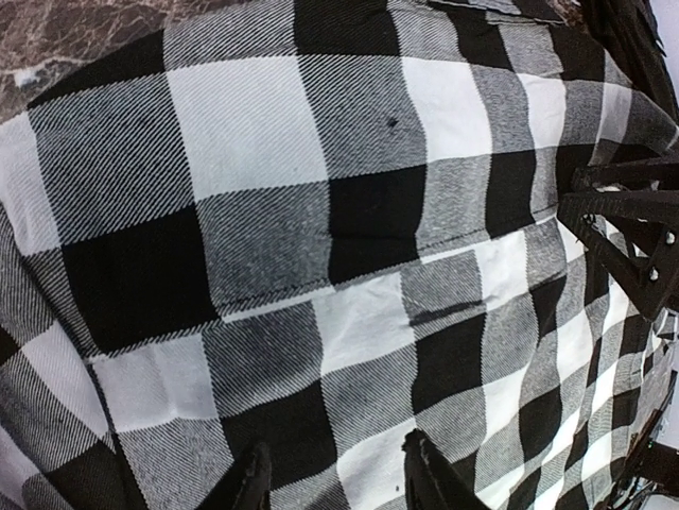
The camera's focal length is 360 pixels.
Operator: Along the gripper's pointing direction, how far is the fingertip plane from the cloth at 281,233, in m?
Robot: The fingertips would draw even with the cloth at 281,233 after a forward move of 0.036 meters.
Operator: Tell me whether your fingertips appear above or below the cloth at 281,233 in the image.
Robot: The fingertips appear below the cloth at 281,233 in the image.
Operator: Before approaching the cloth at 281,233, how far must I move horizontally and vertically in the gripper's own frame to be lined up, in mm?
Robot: Aligning the claw with the cloth at 281,233 in the end effector's frame takes 17 millimeters to the left and 50 millimeters up.
